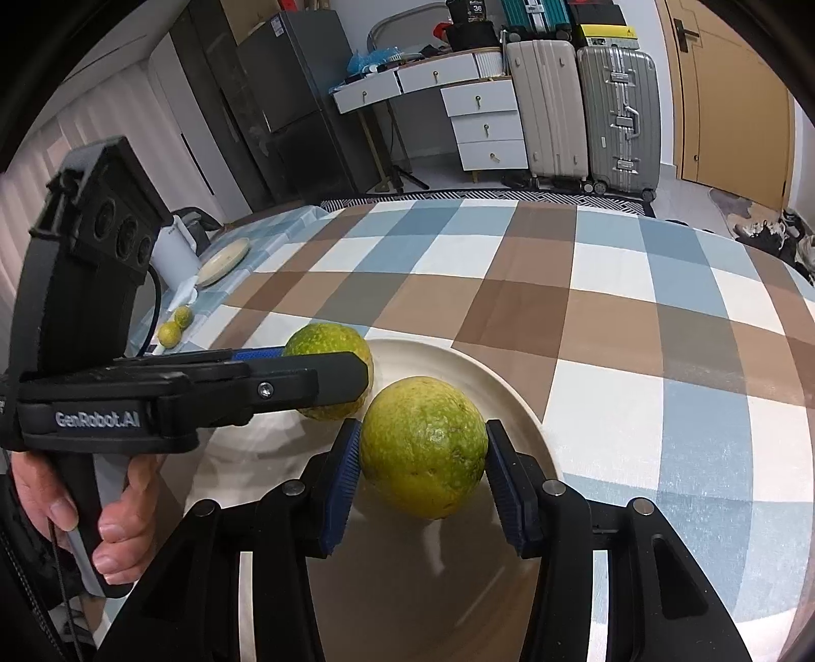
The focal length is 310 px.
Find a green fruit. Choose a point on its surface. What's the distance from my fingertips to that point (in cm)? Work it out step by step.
Where the fingertips would meet: at (424, 438), depth ≈ 12.9 cm
Green fruit: at (423, 442), depth ≈ 9.5 cm
Ahead = object depth - fingertip depth = 9.5 - 12.9 = -3.4 cm
Right of the fingertips ≈ -0.1 cm
Down from the fingertips ≈ -0.8 cm
Straight-line distance = √(ahead² + right² + down²) = √((-3.4)² + (-0.1)² + (-0.8)²) = 3.5 cm
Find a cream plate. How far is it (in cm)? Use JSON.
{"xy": [224, 260], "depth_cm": 68.1}
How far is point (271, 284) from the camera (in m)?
0.323
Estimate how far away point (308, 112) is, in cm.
130.6
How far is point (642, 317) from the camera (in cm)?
16.2
